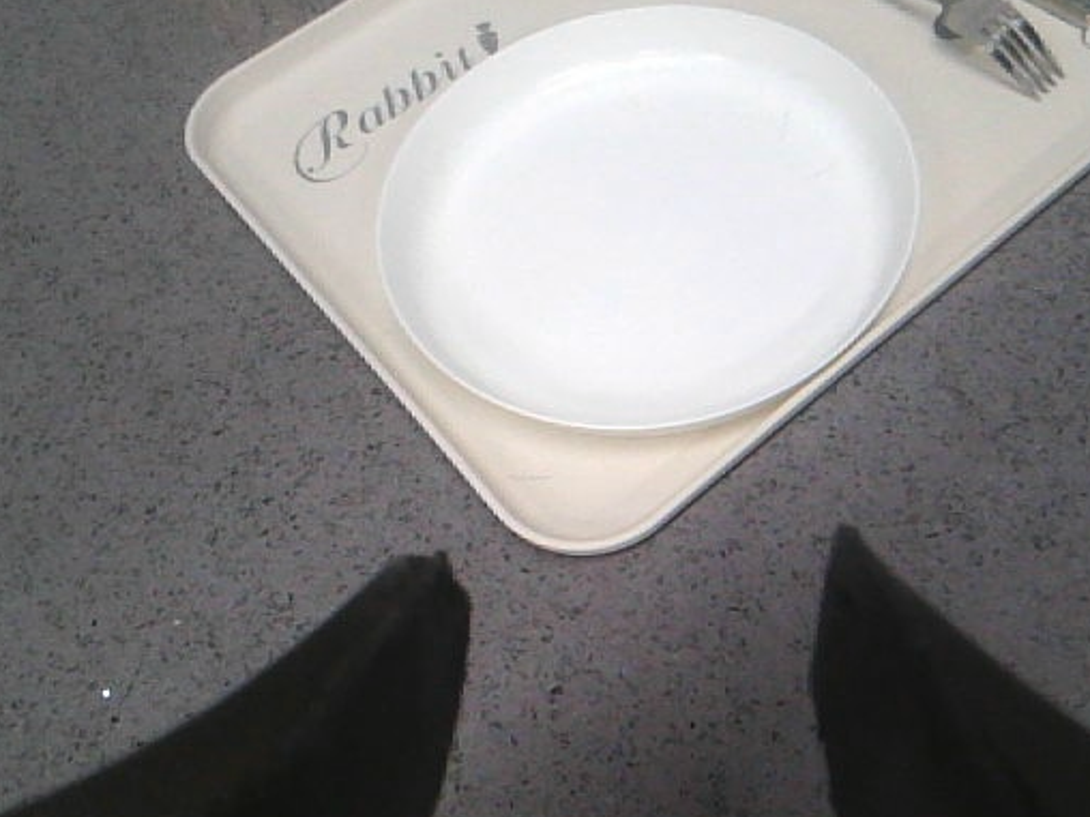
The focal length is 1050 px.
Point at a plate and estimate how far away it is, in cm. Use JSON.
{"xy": [646, 217], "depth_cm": 37.3}
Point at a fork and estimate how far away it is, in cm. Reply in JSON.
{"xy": [979, 20], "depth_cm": 40.0}
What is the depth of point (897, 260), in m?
0.337
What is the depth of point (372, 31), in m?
0.443
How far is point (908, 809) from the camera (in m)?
0.093
